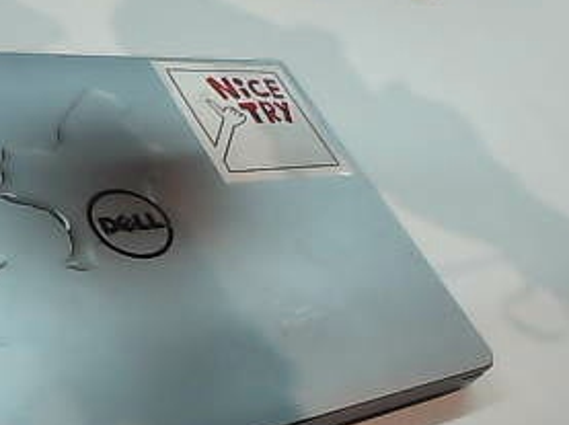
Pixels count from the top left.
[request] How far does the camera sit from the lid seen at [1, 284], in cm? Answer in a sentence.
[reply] From the lens, the lid seen at [1, 284] is about 35.9 cm away.
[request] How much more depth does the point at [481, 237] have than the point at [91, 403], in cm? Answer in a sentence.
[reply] The front-to-back separation from the point at [91, 403] back to the point at [481, 237] is 23.7 cm.
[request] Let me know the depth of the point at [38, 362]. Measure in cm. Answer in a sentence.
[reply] From where the picture was taken, the point at [38, 362] is about 34.1 cm away.
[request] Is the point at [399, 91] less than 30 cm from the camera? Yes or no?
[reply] no
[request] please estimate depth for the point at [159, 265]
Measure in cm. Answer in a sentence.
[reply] The z-distance from the camera to the point at [159, 265] is 40.5 cm.
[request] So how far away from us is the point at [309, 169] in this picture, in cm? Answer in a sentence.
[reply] The depth of the point at [309, 169] is 50.7 cm.
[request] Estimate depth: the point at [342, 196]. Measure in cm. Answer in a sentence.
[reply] The distance between the lens and the point at [342, 196] is 50.5 cm.
